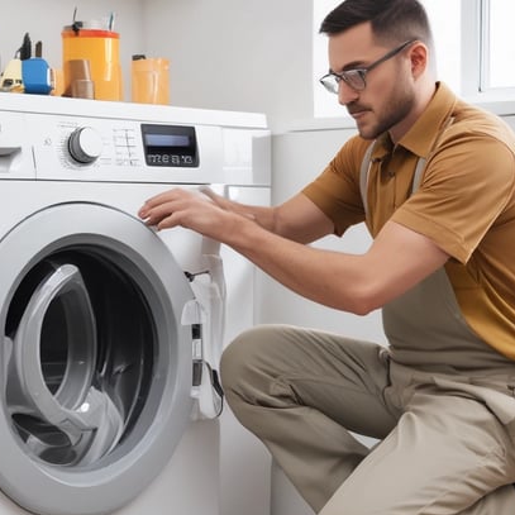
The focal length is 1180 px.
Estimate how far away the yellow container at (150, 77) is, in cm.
255.7
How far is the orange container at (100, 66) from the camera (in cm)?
243.9
